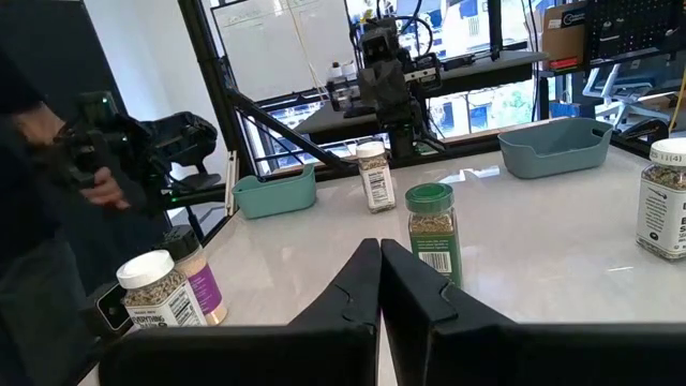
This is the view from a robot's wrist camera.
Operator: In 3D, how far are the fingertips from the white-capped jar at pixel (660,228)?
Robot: 13.8 in
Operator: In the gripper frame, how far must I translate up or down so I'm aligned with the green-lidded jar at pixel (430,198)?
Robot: 2.3 in down
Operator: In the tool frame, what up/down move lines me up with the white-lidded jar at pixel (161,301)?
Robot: 5.6 in down
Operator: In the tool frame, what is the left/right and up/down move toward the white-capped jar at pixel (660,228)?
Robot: 11.0 in right and 3.5 in down
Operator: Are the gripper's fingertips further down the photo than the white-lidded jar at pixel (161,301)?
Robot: no
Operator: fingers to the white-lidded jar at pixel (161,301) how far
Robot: 10.9 in
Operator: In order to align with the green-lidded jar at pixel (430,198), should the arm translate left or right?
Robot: right
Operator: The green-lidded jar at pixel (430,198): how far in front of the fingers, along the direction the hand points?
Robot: 7.6 in
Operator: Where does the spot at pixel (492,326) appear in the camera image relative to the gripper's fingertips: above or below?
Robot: below
